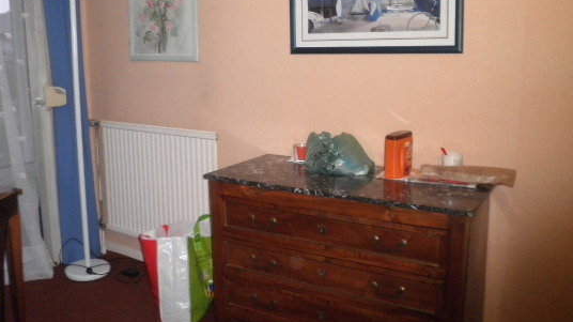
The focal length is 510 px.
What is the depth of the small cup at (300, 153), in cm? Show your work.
Edge pixels: (299, 143), (299, 163)
True size ≈ 10.2 cm
Size in the image = 163 - 143 = 20 px
Depth = focal length * true size / size in the image = 510 * 10.2 / 20 = 260.1 cm
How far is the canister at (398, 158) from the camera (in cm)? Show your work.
Edge pixels: (399, 130), (397, 179)
True size ≈ 22.4 cm
Size in the image = sqrt((399 - 397)^2 + (179 - 130)^2) = 49 px
Depth = focal length * true size / size in the image = 510 * 22.4 / 49 = 233.1 cm
